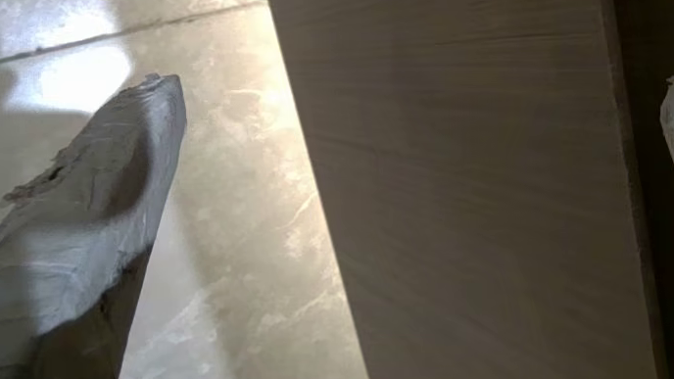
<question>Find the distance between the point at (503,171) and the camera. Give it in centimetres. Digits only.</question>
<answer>23.3</answer>
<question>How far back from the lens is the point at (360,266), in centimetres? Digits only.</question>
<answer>40.2</answer>
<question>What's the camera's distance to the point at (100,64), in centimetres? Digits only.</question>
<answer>55.0</answer>
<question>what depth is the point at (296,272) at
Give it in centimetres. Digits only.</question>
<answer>65.2</answer>
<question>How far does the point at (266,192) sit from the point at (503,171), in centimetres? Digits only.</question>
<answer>41.6</answer>
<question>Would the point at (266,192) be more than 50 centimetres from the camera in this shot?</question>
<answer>Yes.</answer>
